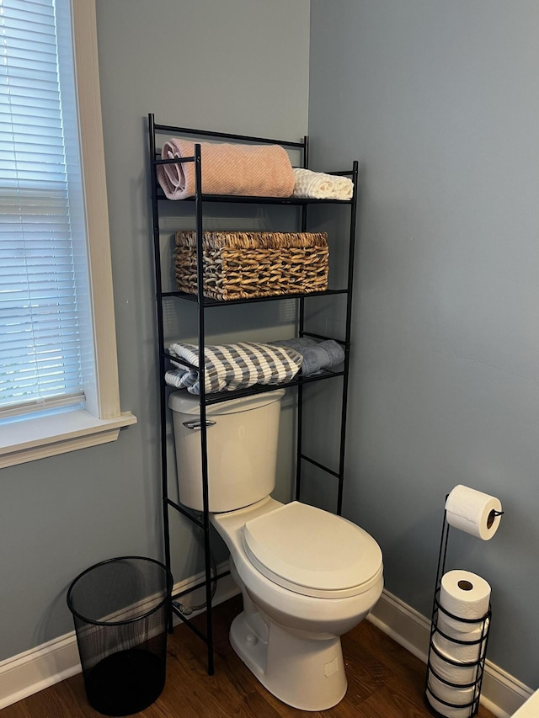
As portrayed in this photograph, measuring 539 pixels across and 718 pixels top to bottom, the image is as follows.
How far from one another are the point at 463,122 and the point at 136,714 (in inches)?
75.8

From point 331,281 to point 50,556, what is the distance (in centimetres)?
129

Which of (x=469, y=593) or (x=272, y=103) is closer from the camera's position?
(x=469, y=593)

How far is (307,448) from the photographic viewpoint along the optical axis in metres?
2.26

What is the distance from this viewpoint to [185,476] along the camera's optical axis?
1.87 m

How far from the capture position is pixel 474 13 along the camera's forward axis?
1482 mm

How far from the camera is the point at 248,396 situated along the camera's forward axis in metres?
1.83

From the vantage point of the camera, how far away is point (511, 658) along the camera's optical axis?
65.0 inches

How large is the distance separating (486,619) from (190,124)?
5.53 ft

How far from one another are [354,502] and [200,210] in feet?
3.97

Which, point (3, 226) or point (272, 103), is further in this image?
point (272, 103)

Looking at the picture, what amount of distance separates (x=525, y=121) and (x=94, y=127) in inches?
43.7

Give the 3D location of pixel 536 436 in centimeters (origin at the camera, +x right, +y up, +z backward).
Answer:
(70, -20, -150)

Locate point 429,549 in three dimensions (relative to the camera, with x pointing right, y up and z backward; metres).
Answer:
(0.52, -0.62, -1.84)

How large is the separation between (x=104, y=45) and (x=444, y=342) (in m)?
1.26

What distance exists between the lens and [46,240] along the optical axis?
1.62m

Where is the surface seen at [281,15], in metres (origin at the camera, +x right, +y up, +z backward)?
(0.04, 1.13, -1.87)

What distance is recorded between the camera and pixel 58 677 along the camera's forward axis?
5.88 feet

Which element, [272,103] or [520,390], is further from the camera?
[272,103]

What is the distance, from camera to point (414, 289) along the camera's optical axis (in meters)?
1.75

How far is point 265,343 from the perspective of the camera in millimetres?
2061
